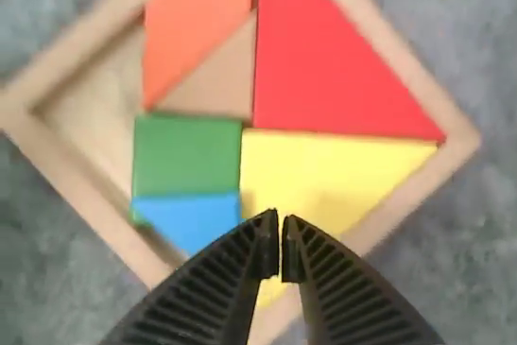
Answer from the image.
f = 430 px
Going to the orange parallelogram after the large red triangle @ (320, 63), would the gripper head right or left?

left

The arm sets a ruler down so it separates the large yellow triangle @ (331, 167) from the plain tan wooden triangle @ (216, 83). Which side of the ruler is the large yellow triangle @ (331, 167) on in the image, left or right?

right

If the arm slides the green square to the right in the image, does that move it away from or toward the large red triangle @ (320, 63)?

toward

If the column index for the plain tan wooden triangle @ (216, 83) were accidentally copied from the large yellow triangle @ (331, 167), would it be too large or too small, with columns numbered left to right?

too large

